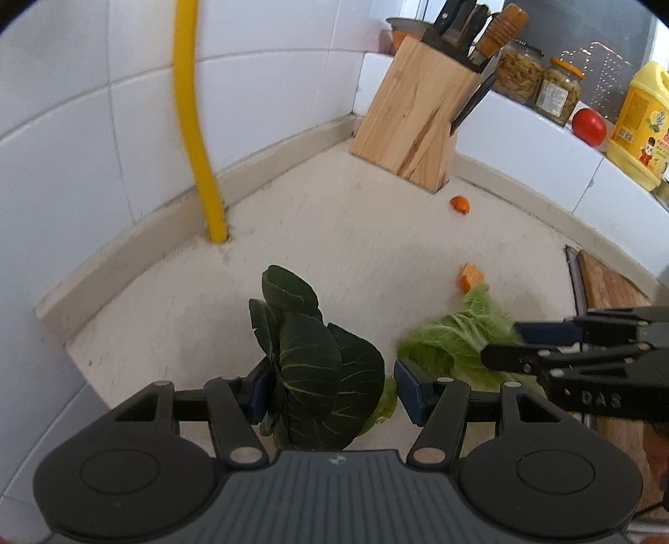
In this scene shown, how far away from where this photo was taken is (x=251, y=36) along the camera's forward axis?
0.23 meters

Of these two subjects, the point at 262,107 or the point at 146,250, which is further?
the point at 262,107

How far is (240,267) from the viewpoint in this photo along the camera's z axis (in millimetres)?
275

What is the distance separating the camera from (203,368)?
8.12 inches

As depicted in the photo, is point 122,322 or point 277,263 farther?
point 277,263

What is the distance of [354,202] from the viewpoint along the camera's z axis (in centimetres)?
37.7

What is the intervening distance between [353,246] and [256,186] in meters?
0.15

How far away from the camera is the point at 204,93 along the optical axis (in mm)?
227

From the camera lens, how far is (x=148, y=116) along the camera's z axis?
189 millimetres

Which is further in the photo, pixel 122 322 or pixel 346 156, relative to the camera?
pixel 346 156

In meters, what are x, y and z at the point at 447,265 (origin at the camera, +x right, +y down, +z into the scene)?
(0.122, -0.028, 0.326)

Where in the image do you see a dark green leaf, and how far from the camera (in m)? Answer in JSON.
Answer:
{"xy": [318, 360], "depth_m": 0.117}

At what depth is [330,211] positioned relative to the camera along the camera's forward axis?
35.5 cm

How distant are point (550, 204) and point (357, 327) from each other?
439 mm

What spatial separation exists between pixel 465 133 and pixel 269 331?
501 millimetres

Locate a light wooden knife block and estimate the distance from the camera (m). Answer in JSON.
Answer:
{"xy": [414, 121], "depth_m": 0.381}

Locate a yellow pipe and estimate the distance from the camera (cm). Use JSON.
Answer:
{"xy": [192, 121], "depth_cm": 21.4}

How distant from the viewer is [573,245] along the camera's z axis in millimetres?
433

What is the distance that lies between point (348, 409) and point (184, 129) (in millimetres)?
246

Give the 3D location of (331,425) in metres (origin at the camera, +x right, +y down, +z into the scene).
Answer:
(-0.002, 0.054, 0.118)
